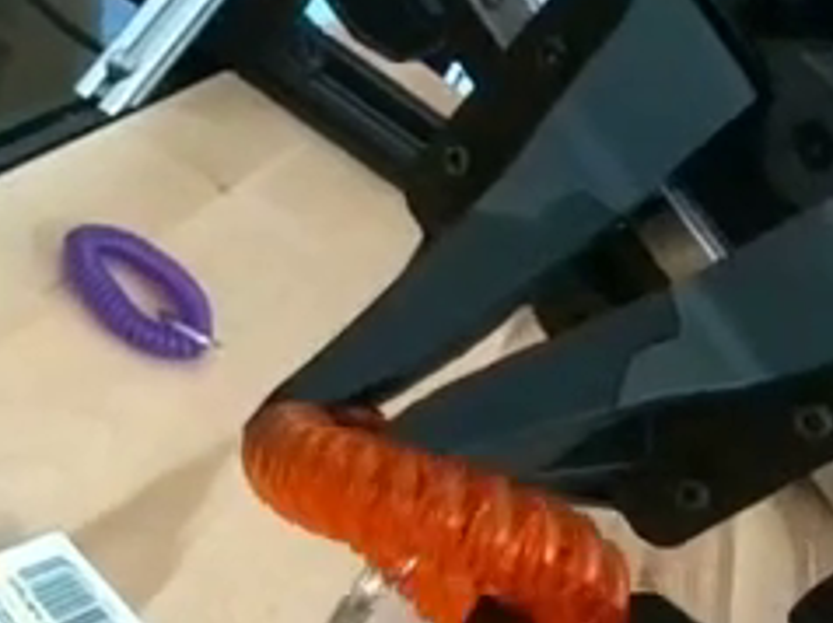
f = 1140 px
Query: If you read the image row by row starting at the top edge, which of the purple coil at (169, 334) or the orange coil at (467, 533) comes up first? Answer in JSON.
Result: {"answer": "the purple coil"}
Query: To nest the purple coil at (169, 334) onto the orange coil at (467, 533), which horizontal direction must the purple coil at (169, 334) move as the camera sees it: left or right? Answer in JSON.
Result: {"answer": "right"}
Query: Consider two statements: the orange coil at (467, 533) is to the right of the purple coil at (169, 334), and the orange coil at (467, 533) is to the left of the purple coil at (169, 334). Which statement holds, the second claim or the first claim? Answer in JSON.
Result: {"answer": "the first claim"}
